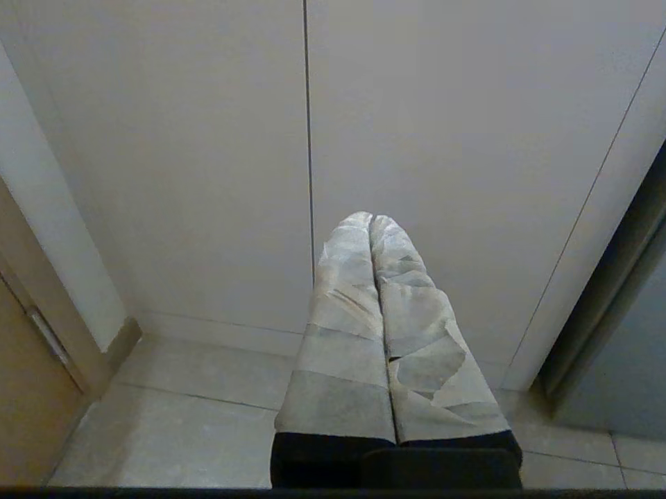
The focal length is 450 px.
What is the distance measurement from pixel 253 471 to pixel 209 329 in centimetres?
43.7

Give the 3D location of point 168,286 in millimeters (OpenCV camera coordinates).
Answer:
(-456, 103, 1252)

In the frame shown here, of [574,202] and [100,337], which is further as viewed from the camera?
[100,337]

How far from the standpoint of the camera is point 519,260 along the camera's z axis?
995 millimetres

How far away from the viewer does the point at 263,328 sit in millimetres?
1303

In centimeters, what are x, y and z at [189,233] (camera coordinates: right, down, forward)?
(-35.2, -4.0, 110.5)

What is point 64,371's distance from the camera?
112.7 centimetres

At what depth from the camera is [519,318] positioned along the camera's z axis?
1116 mm

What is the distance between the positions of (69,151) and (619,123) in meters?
1.095

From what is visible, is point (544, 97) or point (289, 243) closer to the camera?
point (544, 97)

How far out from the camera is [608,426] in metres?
1.188

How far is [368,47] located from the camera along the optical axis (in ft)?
2.458

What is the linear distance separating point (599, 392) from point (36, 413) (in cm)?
134.6

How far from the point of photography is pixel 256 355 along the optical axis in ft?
4.406

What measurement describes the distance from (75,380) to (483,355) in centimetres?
108.2

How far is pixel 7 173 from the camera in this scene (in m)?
0.911

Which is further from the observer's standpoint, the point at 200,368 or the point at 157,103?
the point at 200,368

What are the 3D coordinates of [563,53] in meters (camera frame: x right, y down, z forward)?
(0.358, -0.305, 0.709)

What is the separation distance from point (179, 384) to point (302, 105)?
0.864 m

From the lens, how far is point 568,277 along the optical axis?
3.327 feet

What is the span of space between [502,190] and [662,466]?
87.8 centimetres
